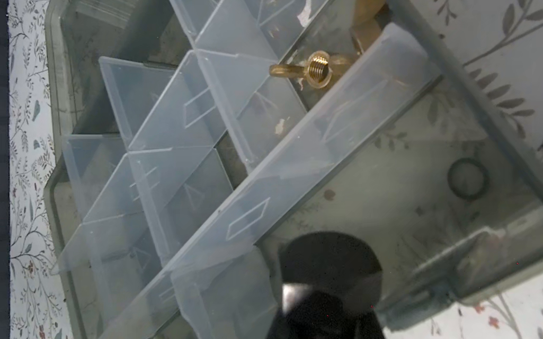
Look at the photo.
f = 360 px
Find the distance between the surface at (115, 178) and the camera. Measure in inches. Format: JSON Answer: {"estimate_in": 8.6}
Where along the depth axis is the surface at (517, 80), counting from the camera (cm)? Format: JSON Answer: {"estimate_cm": 11.8}
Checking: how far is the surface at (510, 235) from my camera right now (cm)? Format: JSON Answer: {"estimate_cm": 12.6}
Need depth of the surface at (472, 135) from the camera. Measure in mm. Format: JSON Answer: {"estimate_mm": 131}
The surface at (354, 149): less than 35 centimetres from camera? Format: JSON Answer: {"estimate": true}
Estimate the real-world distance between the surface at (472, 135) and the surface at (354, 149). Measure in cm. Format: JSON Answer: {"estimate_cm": 5.4}
